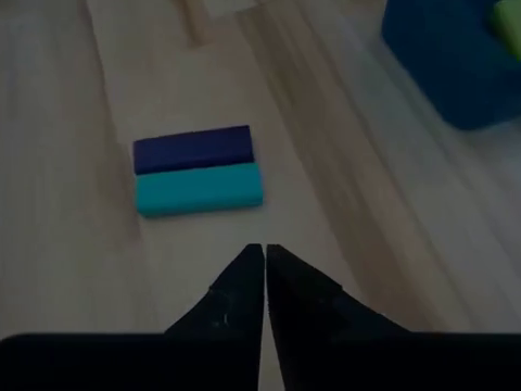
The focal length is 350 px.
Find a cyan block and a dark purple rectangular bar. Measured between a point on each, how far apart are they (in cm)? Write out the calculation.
Cyan block: pixel (195, 190), depth ≈ 21.5 cm
Dark purple rectangular bar: pixel (210, 148), depth ≈ 22.4 cm
Gap in the image plane ≈ 2.8 cm
Depth gap = 22.4 - 21.5 = 0.9 cm
Distance = √(gap in the image plane² + depth gap²) = √(2.8² + 0.9²) = 2.9 cm
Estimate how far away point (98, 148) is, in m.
0.245
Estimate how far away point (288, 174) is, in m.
0.229
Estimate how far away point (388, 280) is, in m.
0.200
